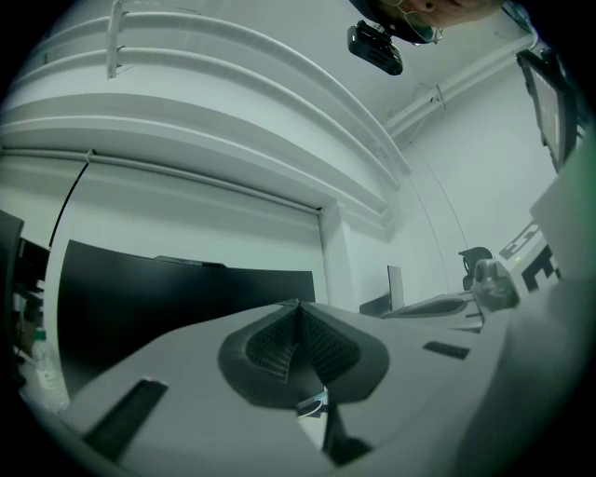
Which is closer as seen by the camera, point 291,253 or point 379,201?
point 291,253

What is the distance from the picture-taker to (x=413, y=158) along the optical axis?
1399 mm

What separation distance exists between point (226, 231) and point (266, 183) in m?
0.378

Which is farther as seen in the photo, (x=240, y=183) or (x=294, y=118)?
(x=294, y=118)

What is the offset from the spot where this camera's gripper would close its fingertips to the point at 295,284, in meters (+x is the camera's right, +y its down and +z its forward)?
(-0.013, 0.051, 0.187)

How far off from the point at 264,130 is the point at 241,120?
0.138 m

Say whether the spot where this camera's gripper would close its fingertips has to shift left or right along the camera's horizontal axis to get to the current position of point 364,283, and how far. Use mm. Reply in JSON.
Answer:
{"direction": "right", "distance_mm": 479}

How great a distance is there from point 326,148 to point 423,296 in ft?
5.745

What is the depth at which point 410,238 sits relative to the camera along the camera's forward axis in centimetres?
137.2

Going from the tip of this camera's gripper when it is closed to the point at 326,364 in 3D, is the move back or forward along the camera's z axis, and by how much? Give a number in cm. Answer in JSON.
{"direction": "back", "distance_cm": 4.1}

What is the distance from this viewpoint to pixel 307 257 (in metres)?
0.958

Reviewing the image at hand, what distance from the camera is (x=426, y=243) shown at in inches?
48.55

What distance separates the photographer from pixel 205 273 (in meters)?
0.205

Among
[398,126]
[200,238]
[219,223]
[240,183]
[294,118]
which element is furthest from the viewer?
[398,126]

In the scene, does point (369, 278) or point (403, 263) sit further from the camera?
point (403, 263)

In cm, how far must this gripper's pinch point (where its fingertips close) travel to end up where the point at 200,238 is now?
68.2

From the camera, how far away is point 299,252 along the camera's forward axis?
93.1 centimetres

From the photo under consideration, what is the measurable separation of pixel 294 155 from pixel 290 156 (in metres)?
0.032

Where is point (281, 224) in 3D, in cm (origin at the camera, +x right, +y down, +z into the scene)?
(-10.8, -7.8, 91.2)

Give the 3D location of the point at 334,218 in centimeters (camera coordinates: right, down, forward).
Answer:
(28.1, -14.1, 105.2)

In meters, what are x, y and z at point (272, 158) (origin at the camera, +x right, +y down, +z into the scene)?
(-0.157, -0.478, 0.788)

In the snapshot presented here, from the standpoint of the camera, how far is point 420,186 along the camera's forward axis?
1339 mm

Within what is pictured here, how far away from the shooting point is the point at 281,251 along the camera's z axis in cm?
85.1

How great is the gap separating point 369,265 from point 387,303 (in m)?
0.338

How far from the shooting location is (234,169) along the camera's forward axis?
68.7 centimetres

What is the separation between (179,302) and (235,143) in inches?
32.43

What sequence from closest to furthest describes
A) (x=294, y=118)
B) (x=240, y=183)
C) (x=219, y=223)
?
(x=219, y=223), (x=240, y=183), (x=294, y=118)
